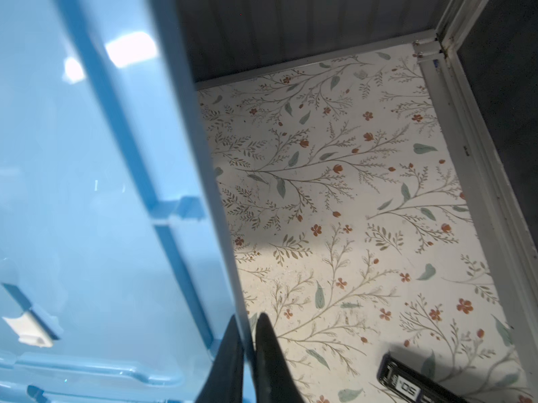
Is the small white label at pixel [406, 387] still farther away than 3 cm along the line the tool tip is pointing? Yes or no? Yes.
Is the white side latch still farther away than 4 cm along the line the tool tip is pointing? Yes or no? No.
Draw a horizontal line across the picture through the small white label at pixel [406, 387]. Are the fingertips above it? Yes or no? Yes.
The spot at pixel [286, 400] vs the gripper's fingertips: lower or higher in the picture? Lower.
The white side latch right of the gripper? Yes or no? No.
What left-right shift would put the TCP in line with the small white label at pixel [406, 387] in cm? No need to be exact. 17 cm to the right.
